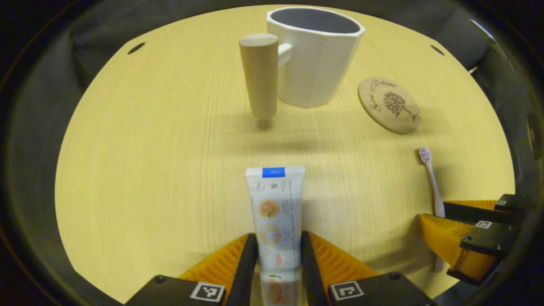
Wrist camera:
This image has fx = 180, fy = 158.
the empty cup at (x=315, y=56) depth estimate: 11 cm.
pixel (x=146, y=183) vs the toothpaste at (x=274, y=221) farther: Pixel (x=146, y=183).
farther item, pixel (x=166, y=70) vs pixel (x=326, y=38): Pixel (x=166, y=70).
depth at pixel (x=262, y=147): 17 cm.
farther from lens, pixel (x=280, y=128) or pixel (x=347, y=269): Pixel (x=280, y=128).
